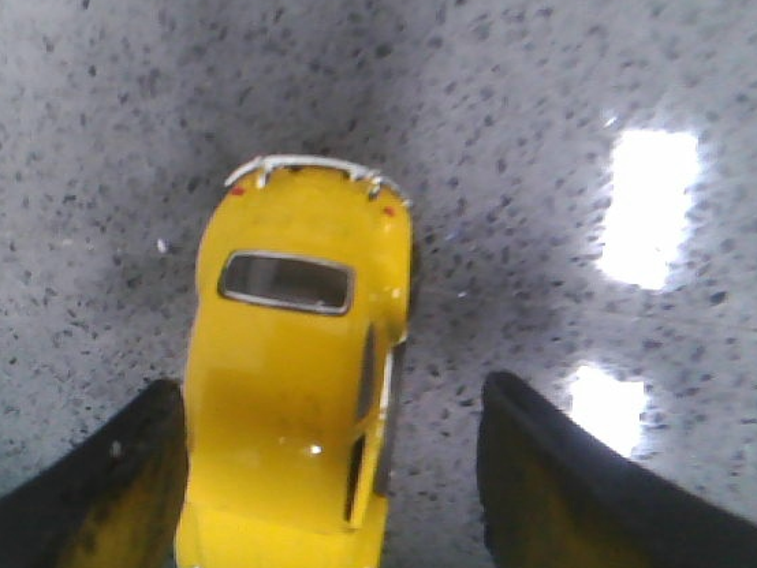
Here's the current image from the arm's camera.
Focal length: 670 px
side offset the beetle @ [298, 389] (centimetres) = left by 0.4
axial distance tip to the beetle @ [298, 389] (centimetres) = 0.6
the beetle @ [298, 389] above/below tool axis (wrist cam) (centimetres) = up by 1.0
